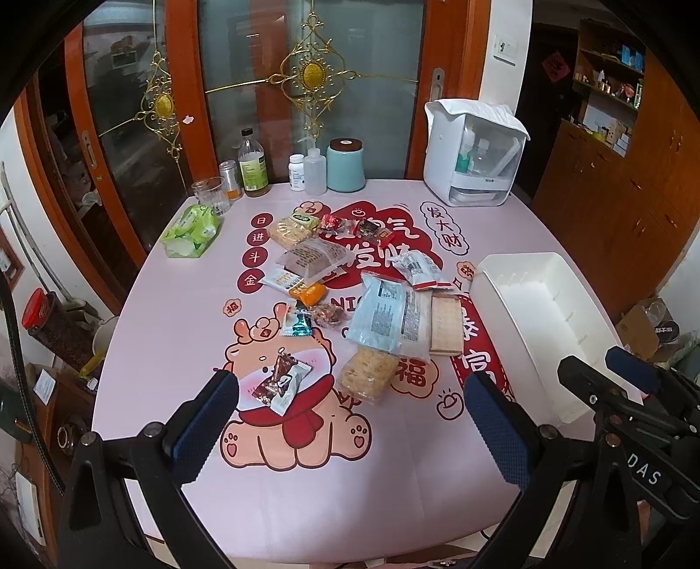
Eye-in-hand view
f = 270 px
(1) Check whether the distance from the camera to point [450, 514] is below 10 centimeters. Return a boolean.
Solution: False
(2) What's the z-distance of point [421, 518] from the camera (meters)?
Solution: Roughly 0.246 meters.
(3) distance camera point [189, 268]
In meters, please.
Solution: Point [189, 268] sits about 0.511 meters away.
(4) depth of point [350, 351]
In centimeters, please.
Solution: That's 40.6 centimeters.
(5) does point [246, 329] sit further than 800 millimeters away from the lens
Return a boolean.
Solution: False
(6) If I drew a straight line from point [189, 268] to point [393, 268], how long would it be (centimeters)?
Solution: roughly 43.5 centimeters
